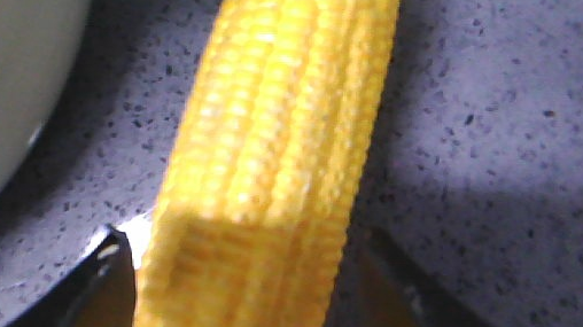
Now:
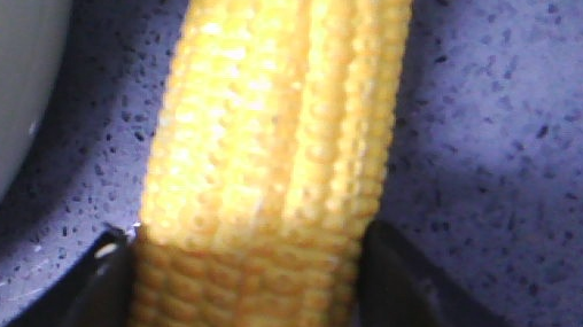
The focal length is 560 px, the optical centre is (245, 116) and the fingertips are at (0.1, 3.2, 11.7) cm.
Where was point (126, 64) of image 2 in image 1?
[130, 62]
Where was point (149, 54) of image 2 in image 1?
[150, 54]
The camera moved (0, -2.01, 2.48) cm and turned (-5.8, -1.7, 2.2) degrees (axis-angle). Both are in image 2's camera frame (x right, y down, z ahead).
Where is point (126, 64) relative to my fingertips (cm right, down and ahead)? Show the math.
Same point in image 1: (130, 62)
Lens distortion: small
Corrected for the turn = (130, 62) rotated by (5.8, 1.7, -2.2) degrees = (143, 9)
Parallax in y = 9 − 64 = -55 px
Pixels from centre = 9 − 116 = -107 px
Depth = (focal length × move down − pixels from centre × move ahead) ÷ parallax = (560 × (-2.01) − (-107) × 2.48) ÷ (-55) = (-1125.6 − (-265.36)) ÷ (-55) = -860.24 ÷ (-55) = 15.6 cm
Right of the camera = (x − centre x) × depth ÷ focal length = (126 − 245) × 15.6 ÷ 560 = -3.3 cm
Down from the camera = (y − centre y) × depth ÷ focal length = (64 − 116) × 15.6 ÷ 560 = -1.4 cm
From the fingertips = (right, down, depth) − fingertips = (-3.3, -1.4, 15.6) − (0.1, 3.2, 11.7) = (-3.4, -4.6, 3.9) cm
Between the fingers? no
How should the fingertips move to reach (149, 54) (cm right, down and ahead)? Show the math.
Same point in image 1: (150, 54)
Lens distortion: small
Corrected for the turn = (150, 54) rotated by (5.8, 1.7, -2.2) degrees = (162, 0)
Parallax in y = 0 − 54 = -54 px
Pixels from centre = 0 − 116 = -116 px
Depth = (focal length × move down − pixels from centre × move ahead) ÷ parallax = (560 × (-2.01) − (-116) × 2.48) ÷ (-54) = (-1125.6 − (-287.68)) ÷ (-54) = -837.92 ÷ (-54) = 15.5 cm
Right of the camera = (x − centre x) × depth ÷ focal length = (149 − 245) × 15.5 ÷ 560 = -2.7 cm
Down from the camera = (y − centre y) × depth ÷ focal length = (54 − 116) × 15.5 ÷ 560 = -1.7 cm
From the fingertips = (right, down, depth) − fingertips = (-2.7, -1.7, 15.5) − (0.1, 3.2, 11.7) = (-2.8, -4.9, 3.8) cm
Between the fingers? no
